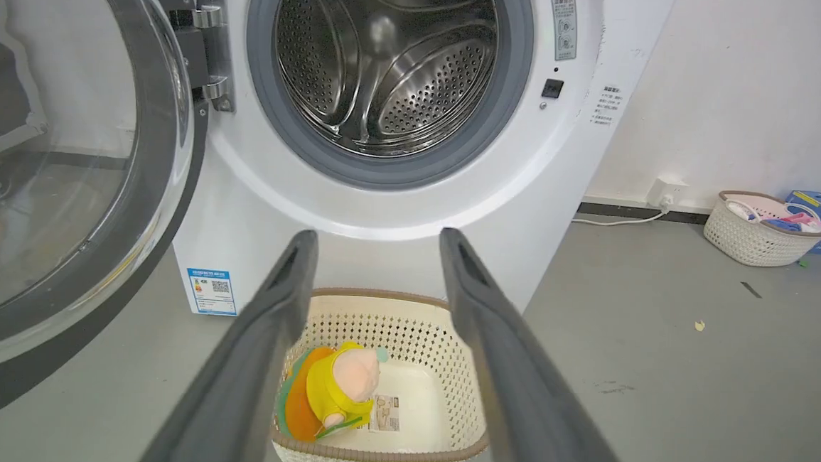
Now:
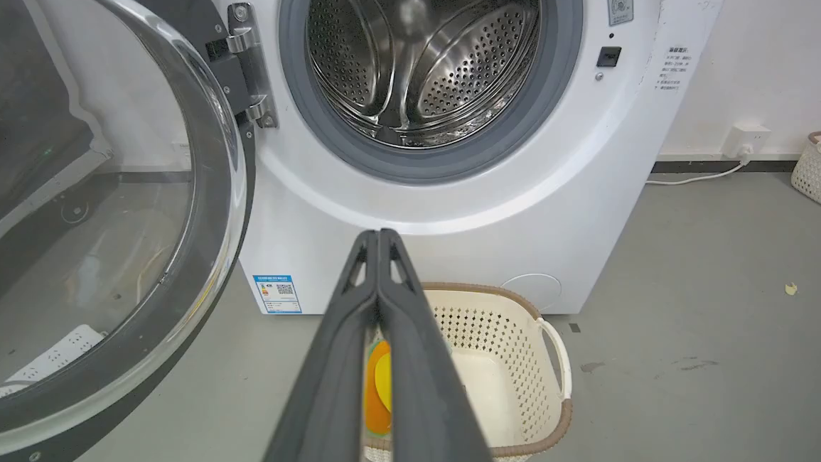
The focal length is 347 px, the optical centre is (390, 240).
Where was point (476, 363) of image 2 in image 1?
[410, 376]
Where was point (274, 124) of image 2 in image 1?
[230, 109]
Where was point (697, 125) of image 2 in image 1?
[626, 174]
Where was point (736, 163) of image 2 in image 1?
[658, 212]
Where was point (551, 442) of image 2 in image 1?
[476, 450]
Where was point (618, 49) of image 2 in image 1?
[560, 82]
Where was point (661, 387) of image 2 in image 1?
[584, 406]
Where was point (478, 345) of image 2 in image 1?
[415, 358]
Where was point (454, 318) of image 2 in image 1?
[393, 328]
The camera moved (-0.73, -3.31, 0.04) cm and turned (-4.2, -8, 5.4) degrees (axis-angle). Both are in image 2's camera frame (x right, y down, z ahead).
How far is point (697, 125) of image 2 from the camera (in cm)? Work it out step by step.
Match in image 1: (626, 174)
Lens distortion: too large to triangulate
Estimated depth ≈ 96.9 cm
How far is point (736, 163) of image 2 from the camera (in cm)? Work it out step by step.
Match in image 1: (658, 212)
Lens distortion: too large to triangulate
Estimated depth ≈ 102.6 cm
